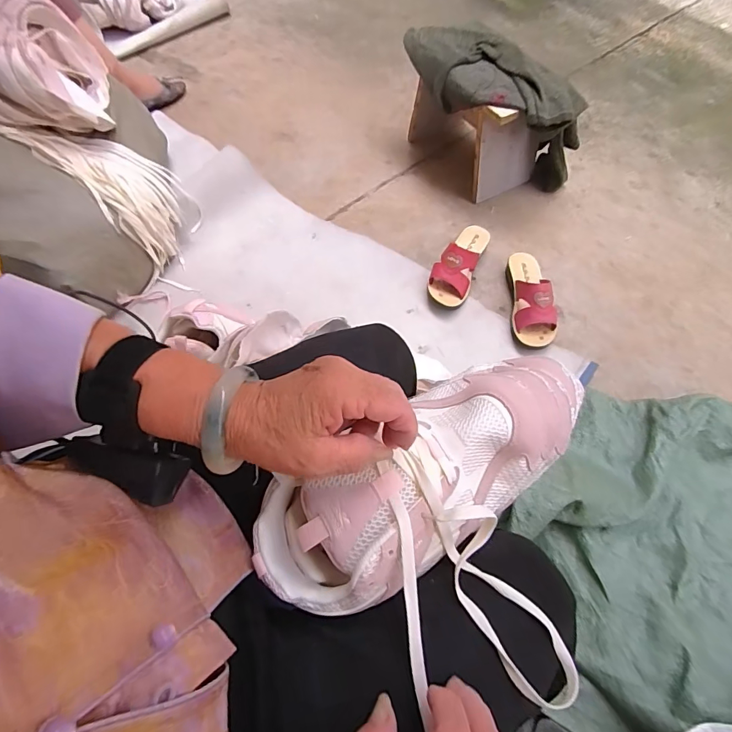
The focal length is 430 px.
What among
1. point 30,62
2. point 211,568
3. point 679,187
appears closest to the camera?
point 211,568

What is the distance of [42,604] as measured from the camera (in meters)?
0.177

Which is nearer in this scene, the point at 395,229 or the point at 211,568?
the point at 211,568

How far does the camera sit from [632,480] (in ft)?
2.295

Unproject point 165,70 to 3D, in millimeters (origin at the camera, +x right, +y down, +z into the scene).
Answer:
(-655, -962, 1398)

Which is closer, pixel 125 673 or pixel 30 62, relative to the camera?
pixel 125 673

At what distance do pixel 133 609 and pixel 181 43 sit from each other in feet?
5.899

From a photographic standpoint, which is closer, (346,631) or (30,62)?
(346,631)

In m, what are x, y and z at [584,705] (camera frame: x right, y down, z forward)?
(0.296, 0.460, 0.581)

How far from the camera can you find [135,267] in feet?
2.946

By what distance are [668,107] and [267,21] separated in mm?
1293

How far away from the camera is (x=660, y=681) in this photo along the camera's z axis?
57.7cm

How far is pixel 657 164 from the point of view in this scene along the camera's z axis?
1107mm

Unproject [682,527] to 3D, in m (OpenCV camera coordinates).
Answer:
(0.496, 0.253, 0.671)

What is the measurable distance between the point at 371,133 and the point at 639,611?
1.234 m

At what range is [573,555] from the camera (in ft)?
2.226

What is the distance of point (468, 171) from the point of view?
105.6 centimetres

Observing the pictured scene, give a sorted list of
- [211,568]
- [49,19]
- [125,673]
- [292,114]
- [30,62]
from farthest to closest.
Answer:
[292,114], [49,19], [30,62], [211,568], [125,673]

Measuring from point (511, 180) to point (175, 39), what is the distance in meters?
1.244

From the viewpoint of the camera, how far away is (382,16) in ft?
4.920

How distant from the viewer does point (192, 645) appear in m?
0.204

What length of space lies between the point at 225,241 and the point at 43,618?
0.927 m

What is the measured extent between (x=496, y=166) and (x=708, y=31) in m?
1.058
